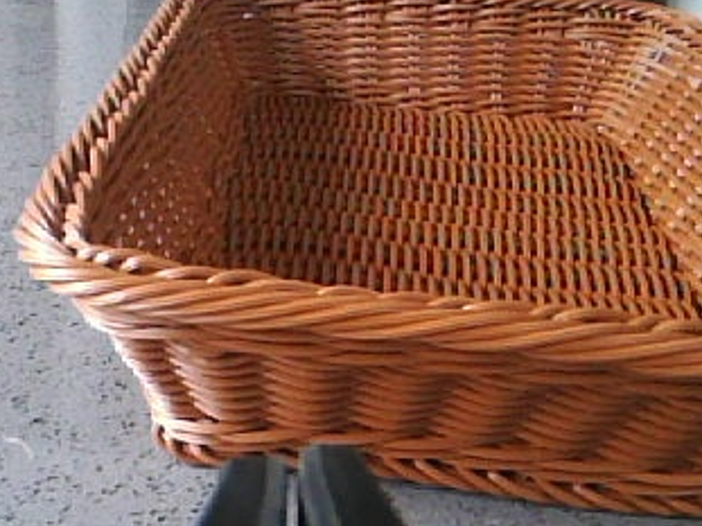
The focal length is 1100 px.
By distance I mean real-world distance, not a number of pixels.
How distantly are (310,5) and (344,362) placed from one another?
310mm

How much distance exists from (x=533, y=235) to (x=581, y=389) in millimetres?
160

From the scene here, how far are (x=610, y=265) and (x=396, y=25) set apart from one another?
185 mm

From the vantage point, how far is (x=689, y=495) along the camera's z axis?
0.295 meters

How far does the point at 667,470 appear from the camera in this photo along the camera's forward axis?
0.289m

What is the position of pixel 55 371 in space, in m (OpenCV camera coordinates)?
(-0.089, 0.032, 0.330)

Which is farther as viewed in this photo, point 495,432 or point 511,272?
point 511,272

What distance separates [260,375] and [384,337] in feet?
0.128

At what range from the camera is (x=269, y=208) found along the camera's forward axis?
0.421 m

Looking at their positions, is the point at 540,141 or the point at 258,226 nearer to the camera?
the point at 258,226

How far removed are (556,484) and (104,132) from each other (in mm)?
166

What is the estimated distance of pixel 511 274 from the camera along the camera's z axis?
391 mm

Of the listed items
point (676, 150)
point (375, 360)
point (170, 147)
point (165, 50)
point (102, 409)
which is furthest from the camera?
point (676, 150)

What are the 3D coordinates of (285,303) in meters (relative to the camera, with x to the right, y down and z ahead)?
(-0.015, 0.009, 0.248)

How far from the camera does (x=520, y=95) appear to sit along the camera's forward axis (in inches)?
21.14

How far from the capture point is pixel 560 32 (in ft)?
1.747

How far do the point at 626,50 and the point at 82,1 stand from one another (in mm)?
356

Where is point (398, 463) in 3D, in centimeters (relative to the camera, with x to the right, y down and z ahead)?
(1.2, 5.3, 29.3)

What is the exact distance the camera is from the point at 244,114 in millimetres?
501

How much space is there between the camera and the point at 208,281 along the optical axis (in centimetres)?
25.1

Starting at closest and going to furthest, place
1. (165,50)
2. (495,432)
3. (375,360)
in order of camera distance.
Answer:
1. (375,360)
2. (495,432)
3. (165,50)

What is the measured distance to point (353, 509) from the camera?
9.6cm

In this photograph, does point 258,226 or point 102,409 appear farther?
point 258,226
